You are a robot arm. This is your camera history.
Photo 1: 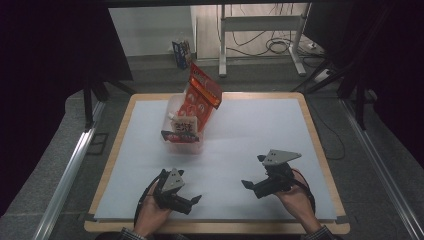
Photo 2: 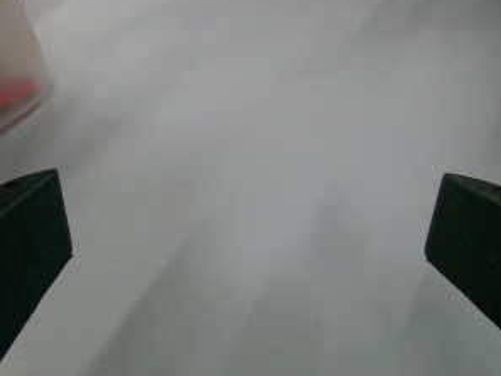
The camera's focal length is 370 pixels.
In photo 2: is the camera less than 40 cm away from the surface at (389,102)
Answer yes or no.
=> Yes.
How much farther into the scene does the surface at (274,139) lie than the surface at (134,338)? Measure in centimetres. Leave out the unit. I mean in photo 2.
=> 4.9
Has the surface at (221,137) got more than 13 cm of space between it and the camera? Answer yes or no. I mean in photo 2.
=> Yes.
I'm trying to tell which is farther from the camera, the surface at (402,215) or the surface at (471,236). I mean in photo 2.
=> surface at (402,215)
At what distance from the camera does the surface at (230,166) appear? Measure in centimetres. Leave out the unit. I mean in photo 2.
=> 15.8
